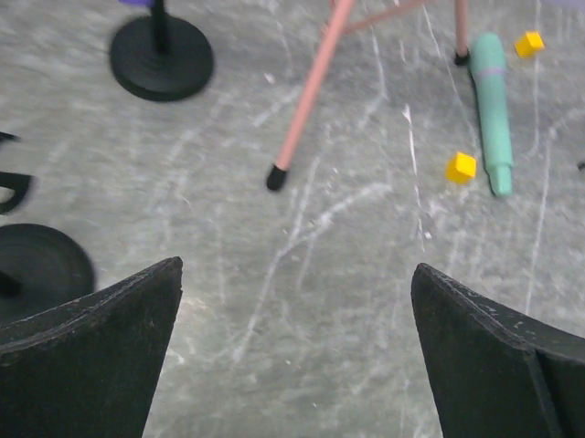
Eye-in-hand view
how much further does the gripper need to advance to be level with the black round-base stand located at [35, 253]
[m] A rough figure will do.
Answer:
The forward offset of the black round-base stand located at [35, 253] from the gripper's fingertips along the gripper's axis is 0.10 m.
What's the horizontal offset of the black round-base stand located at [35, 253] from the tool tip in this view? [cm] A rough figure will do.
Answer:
Centering the tool tip on the black round-base stand located at [35, 253] calls for a sideways translation of 22 cm to the left.
